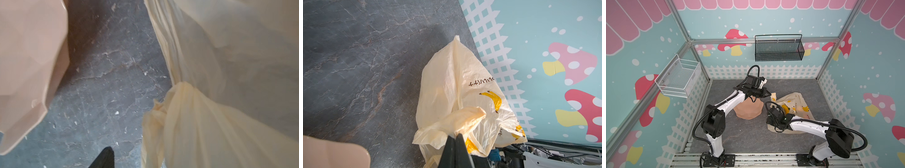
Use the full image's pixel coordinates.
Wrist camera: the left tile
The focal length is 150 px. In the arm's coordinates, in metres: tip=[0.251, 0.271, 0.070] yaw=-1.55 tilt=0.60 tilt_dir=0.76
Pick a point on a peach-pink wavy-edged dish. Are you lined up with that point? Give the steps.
Peach-pink wavy-edged dish: pixel (3, 35)
Where the gripper would land if lowered vertically: (179, 124)
Gap right in the image: about -0.264 m
Gap up in the image: about 0.097 m
Image right, in the arm's axes = (cos(yaw), sin(yaw)) = (cos(-1.55), sin(-1.55)) = (0.021, -1.000)
Image up, in the arm's axes = (-sin(yaw), cos(yaw)) = (1.000, 0.021)
Move = gap right * image right + gap up * image up = -0.264 * (0.021, -1.000) + 0.097 * (1.000, 0.021) = (0.091, 0.266) m
Goal = tip + move = (0.251, 0.271) + (0.091, 0.266) = (0.342, 0.537) m
Distance to move = sqrt(0.091^2 + 0.266^2) = 0.281 m
Lined up (within 0.02 m)? 0.281 >= 0.02, so no
